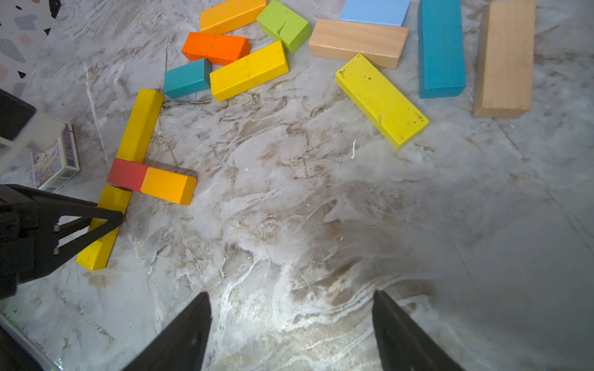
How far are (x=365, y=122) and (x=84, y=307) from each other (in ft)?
1.227

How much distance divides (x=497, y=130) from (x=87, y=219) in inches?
16.14

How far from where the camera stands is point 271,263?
0.638 ft

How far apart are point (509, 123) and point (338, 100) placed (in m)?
0.136

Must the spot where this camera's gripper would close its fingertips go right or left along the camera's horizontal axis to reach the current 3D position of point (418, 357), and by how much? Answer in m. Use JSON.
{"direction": "right", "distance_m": 0.037}

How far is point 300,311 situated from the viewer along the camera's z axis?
180mm

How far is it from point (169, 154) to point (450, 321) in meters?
0.312

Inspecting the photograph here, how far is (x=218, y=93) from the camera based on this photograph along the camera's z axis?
0.774ft

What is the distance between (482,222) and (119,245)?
0.367 meters

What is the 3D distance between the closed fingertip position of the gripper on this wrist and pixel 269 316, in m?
0.111

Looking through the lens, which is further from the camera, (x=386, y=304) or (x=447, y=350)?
(x=447, y=350)

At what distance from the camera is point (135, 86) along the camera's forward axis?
0.299m

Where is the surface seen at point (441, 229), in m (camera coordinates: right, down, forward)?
(0.116, 0.032, 0.162)

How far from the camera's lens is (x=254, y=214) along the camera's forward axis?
0.209m

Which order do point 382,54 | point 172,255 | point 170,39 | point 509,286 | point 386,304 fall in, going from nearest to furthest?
point 386,304 < point 509,286 < point 382,54 < point 172,255 < point 170,39

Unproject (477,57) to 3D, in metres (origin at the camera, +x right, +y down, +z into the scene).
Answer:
(0.158, -0.101, 0.177)

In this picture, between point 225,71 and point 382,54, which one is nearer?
point 382,54

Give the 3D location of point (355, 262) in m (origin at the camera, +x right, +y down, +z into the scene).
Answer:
(0.053, 0.061, 0.175)

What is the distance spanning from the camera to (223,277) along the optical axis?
0.205 m

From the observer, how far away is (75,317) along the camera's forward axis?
249mm

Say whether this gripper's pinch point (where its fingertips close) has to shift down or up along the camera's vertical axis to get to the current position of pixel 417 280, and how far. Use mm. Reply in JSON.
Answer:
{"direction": "down", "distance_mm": 18}

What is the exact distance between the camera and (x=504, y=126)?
0.163m

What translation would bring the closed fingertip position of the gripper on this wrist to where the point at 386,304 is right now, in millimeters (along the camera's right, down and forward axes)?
(37, -6, -12)

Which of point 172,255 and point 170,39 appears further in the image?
point 170,39

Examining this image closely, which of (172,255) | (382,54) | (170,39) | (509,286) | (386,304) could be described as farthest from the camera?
(170,39)

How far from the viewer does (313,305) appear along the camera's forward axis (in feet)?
0.582

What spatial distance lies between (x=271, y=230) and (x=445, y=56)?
0.206m
